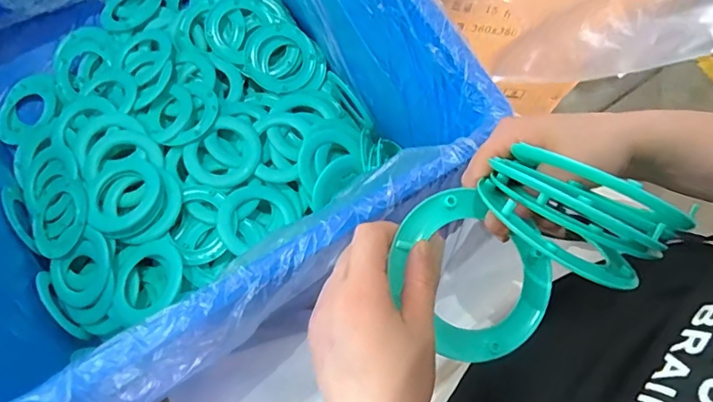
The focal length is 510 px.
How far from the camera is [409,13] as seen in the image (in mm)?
472

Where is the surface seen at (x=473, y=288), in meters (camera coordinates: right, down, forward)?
(0.104, 0.078, 0.457)

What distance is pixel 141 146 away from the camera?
2.355ft

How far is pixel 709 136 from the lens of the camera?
0.324 meters

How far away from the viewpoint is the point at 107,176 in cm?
68.8

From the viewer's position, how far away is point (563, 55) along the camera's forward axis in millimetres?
553

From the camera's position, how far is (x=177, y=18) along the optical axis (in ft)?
2.626

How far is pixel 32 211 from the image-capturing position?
2.348ft

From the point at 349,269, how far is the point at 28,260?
572 millimetres

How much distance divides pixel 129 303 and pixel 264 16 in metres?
0.465

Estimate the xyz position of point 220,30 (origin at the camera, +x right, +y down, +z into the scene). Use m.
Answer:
(-0.211, -0.264, 0.797)

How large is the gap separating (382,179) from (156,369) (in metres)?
0.223

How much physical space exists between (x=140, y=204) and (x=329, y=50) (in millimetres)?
339

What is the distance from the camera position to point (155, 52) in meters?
0.788

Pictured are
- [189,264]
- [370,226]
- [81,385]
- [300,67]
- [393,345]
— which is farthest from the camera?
[300,67]

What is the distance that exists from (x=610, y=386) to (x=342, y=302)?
0.467 ft

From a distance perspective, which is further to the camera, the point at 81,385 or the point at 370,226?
the point at 81,385

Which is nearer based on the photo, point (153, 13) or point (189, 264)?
point (189, 264)

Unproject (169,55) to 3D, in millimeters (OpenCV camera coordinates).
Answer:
(-285, -223, 788)

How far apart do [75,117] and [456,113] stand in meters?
0.567

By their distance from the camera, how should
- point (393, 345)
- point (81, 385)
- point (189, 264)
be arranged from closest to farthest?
point (393, 345) < point (81, 385) < point (189, 264)

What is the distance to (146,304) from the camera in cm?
65.7
